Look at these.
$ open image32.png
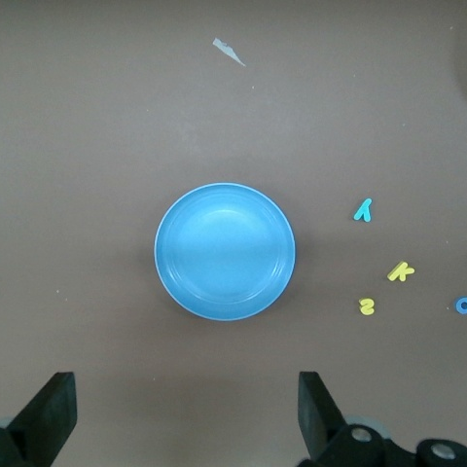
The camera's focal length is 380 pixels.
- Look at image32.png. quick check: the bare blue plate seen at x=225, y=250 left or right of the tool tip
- Right.
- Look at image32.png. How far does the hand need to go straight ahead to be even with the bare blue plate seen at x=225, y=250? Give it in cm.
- 38.7 centimetres.
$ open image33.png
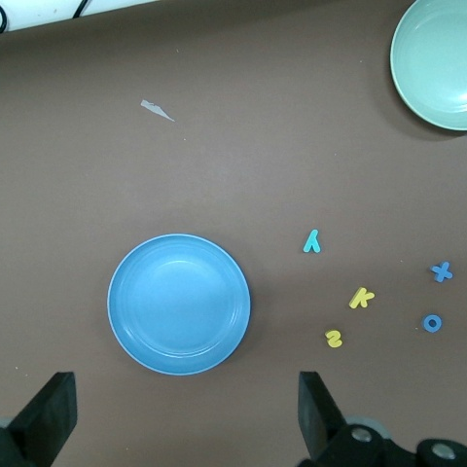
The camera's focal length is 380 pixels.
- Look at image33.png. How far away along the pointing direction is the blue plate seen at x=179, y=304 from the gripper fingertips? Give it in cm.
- 37.0 centimetres.
